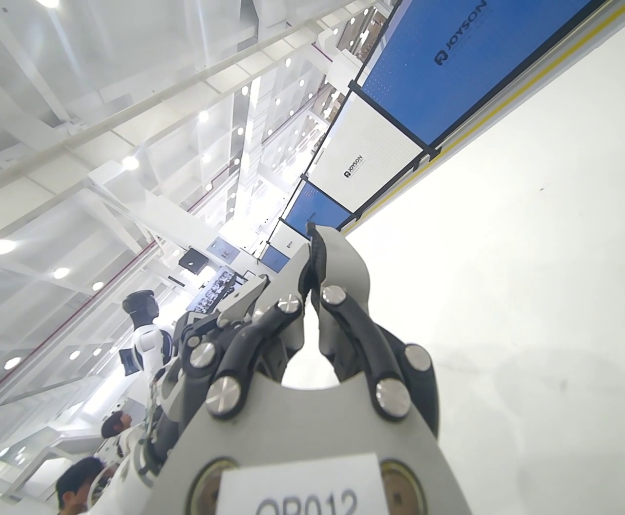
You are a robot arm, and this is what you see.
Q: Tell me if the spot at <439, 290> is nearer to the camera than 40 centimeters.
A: Yes.
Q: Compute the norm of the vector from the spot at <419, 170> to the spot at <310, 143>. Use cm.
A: 729 centimeters.
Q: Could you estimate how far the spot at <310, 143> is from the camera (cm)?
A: 874 centimeters.
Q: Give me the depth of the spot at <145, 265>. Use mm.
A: 7647 millimeters.
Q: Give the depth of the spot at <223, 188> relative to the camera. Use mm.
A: 8437 millimeters.
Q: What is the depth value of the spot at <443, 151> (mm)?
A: 2095 millimeters.
